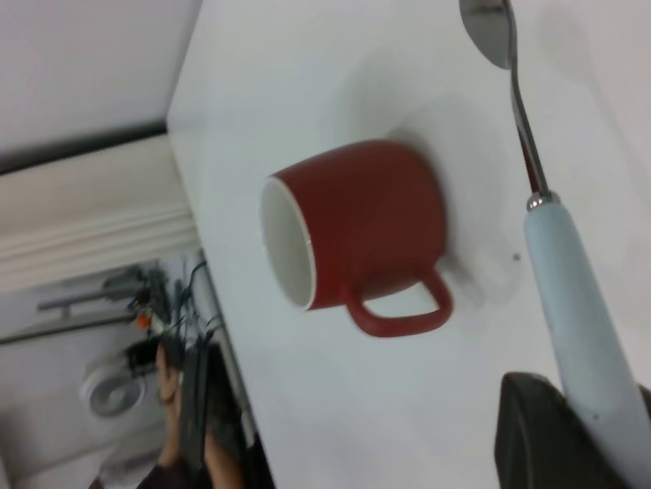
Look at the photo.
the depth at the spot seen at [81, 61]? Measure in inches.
The spot seen at [81, 61] sits 27.4 inches from the camera.

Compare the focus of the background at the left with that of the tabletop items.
The background is blurrier

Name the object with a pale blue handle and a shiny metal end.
A spoon

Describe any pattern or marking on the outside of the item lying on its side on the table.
Its visible outer surface is a plain, solid red with no pattern.

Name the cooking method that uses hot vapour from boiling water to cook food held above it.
Steaming

